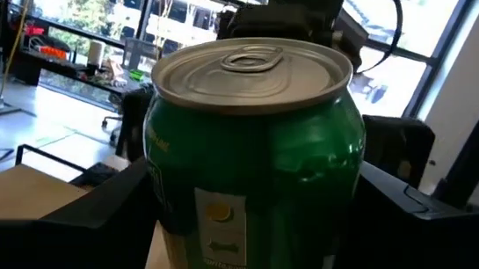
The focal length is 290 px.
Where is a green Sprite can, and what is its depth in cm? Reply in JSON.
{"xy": [255, 127], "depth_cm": 6.3}
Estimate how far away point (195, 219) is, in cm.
7.1
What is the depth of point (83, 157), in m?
2.44
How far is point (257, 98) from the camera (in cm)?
6.4
